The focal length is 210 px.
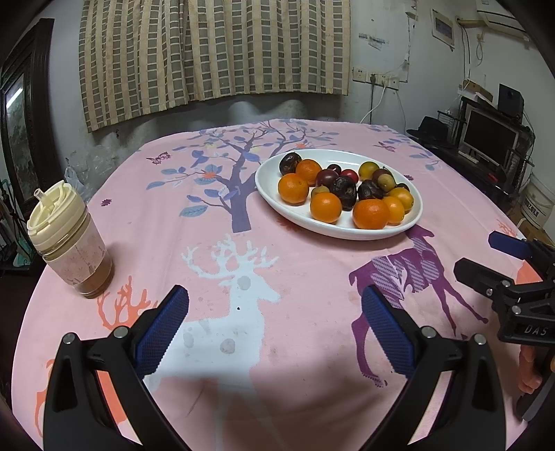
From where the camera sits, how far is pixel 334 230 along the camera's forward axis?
0.210 meters

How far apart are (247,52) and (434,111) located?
1.277 m

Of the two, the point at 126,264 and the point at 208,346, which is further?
the point at 126,264

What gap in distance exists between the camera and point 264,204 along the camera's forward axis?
0.295 m

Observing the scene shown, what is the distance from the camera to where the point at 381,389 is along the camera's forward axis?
11.5 cm

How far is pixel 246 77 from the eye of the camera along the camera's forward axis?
83.4 centimetres

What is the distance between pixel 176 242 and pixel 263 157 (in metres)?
0.268

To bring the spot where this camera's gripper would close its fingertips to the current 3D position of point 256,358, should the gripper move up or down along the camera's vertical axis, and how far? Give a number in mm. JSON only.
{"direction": "down", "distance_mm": 68}

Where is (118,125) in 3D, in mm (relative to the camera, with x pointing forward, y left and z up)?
(853, 872, 574)

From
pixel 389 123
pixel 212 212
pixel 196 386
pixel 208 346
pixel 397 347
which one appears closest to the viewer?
pixel 397 347

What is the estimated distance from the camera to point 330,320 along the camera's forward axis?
171 millimetres

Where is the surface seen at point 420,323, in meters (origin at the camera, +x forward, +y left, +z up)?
(0.155, -0.141, -0.091)

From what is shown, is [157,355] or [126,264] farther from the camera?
[126,264]

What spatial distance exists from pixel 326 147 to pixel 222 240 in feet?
1.171

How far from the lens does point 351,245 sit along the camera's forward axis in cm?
23.5

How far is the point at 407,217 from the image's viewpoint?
254 millimetres

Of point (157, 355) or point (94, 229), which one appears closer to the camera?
point (157, 355)

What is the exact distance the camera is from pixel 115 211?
294 millimetres

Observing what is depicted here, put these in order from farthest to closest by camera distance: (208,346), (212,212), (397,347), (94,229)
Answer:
(212,212), (94,229), (208,346), (397,347)

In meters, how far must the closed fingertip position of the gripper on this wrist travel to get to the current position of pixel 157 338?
0.078

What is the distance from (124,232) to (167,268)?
0.377ft

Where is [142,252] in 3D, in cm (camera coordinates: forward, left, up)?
(22.9, 16.5, -3.0)

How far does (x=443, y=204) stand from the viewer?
0.978 feet

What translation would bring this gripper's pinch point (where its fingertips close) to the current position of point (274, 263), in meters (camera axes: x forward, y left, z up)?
(0.090, 0.000, -0.001)

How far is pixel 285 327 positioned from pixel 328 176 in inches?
8.05

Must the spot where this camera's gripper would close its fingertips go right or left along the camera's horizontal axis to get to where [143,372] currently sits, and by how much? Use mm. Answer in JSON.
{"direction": "left", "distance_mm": 49}

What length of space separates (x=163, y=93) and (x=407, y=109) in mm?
1406
